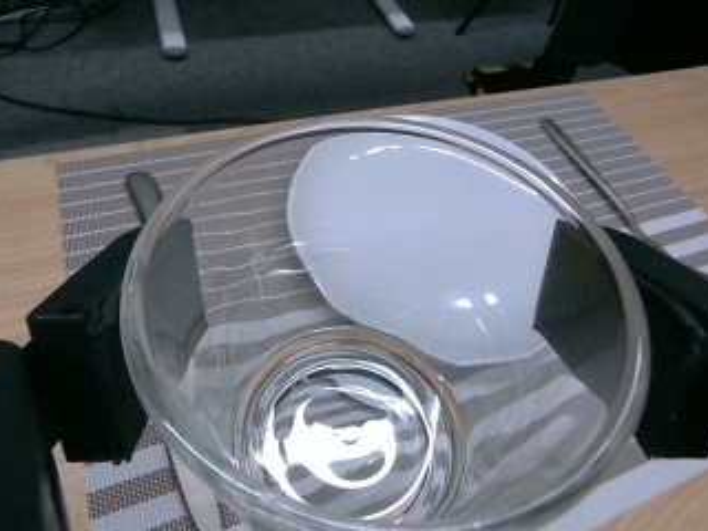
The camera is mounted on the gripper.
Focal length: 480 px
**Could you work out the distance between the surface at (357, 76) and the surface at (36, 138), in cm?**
88.7cm.

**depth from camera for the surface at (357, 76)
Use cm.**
146.6cm.

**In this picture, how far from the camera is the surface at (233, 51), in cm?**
143.8cm.

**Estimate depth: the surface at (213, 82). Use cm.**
134.6cm.

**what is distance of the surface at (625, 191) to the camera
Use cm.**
38.2cm.

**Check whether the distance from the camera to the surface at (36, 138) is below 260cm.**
Yes.

